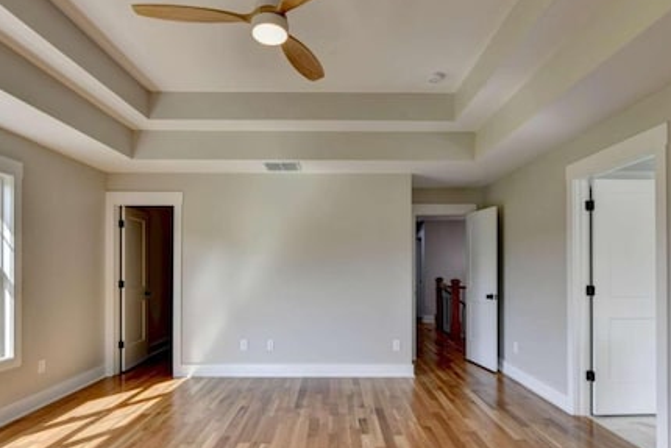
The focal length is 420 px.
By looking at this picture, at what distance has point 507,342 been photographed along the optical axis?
16.2ft

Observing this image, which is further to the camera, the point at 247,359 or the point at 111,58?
the point at 247,359

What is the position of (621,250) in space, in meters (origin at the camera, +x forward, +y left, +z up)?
(3.60, -2.48, -0.24)

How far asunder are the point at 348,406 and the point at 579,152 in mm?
3033

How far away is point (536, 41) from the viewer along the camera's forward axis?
2.66 meters

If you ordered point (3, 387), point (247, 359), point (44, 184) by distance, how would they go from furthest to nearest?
point (247, 359) → point (44, 184) → point (3, 387)

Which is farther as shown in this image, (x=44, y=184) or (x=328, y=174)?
(x=328, y=174)

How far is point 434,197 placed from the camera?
5.90 metres

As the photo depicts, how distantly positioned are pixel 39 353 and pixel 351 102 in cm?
376

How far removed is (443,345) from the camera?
6698 mm

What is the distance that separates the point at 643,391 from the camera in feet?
11.6

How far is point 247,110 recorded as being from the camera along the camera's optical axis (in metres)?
4.12

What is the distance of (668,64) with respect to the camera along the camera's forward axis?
238 centimetres

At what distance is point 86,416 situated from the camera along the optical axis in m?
3.53

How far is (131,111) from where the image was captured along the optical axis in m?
3.89

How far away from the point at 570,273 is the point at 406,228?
5.90 ft

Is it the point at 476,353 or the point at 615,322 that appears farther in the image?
the point at 476,353

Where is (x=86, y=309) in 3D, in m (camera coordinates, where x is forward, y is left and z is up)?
(4.56, 2.74, -0.96)

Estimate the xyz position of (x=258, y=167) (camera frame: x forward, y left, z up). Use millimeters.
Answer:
(4766, 869, 617)

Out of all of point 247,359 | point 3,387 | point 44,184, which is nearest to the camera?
point 3,387

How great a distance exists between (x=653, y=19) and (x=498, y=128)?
1881 mm

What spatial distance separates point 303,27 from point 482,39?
1.30 m

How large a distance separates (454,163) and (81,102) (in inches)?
140
